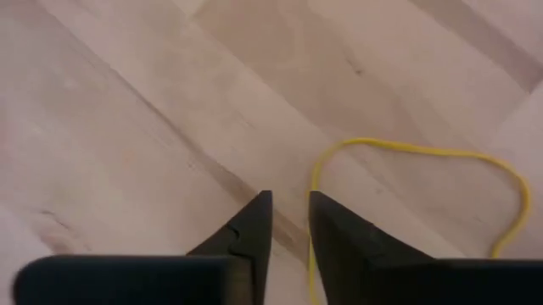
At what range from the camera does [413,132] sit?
132mm

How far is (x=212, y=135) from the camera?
0.454 feet

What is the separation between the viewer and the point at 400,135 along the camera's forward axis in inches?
5.21

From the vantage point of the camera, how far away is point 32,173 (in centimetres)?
14.4

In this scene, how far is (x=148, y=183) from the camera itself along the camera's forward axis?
0.140m

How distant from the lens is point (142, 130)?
0.141m

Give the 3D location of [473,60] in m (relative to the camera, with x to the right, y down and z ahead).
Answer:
(0.098, -0.045, 0.131)

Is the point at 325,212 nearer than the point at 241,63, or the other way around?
the point at 325,212

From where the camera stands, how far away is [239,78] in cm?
13.8

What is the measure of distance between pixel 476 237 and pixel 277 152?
103 millimetres

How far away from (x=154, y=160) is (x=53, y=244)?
0.070m

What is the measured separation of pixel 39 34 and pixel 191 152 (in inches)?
4.12

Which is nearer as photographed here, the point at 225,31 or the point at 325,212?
the point at 325,212

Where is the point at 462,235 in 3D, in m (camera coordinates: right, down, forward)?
(0.092, 0.039, 0.130)

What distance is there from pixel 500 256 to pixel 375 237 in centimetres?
10.7

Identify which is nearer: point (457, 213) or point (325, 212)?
point (325, 212)

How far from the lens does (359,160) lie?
0.133 metres
